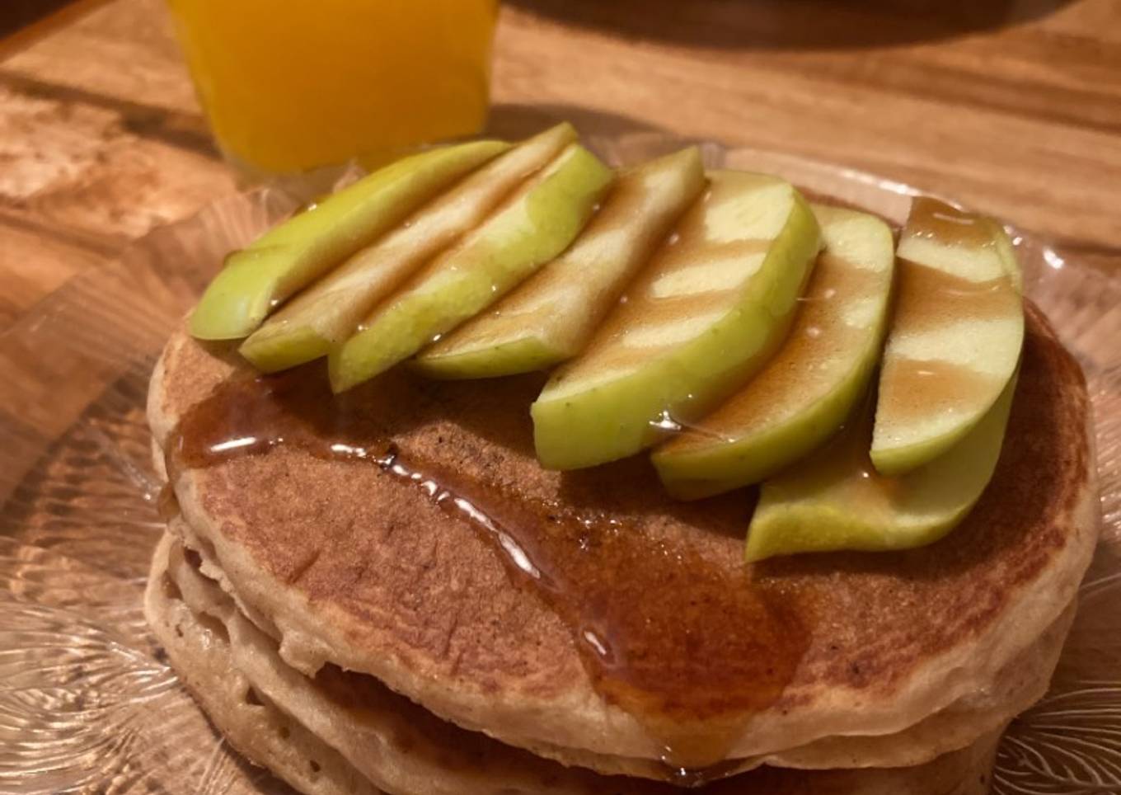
The span of the pancake located at (626, 582) along its longest direction is twelve centimetres.
In real life, the apple slice stack located at (667, 326) is about eleven centimetres long.
From where the picture was taken, the sliced green apple located at (395, 258) is about twenty-four centimetres away.
